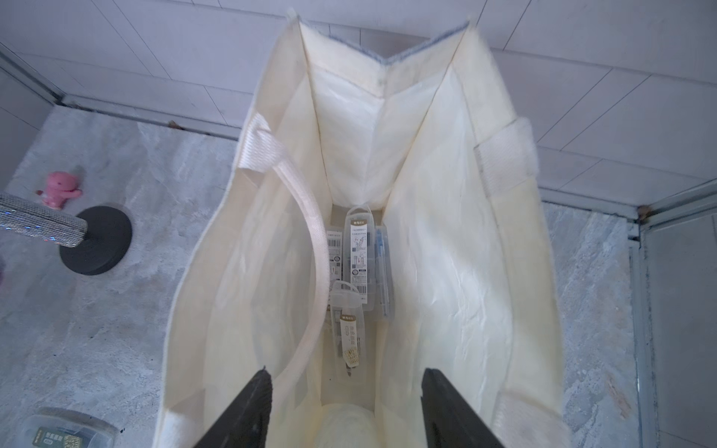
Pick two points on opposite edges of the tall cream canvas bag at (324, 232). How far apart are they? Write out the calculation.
Real size ≈ 19.6 cm
Edge pixels: (204, 232), (546, 232)
Size in pixels = 546 − 204 = 342 px
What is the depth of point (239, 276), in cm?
17.2
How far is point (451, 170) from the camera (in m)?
0.191
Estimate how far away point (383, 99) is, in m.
0.178
